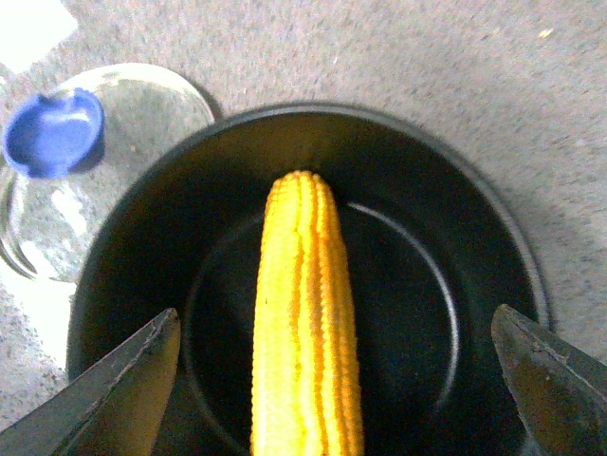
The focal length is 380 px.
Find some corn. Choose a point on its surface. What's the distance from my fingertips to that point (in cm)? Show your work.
Where the fingertips would meet: pixel (333, 317), depth ~ 10.0 cm
Corn: pixel (303, 314), depth ~ 16.1 cm
Forward = object depth - fingertip depth = 16.1 - 10.0 = 6.1 cm
Right of the fingertips ~ -0.8 cm
Down from the fingertips ~ 1.3 cm
Total distance = sqrt(forward**2 + right**2 + down**2) = sqrt(6.1**2 + (-0.8)**2 + 1.3**2) = 6.3 cm
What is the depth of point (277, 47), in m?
0.277
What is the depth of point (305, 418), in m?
0.148
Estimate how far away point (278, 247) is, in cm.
17.6
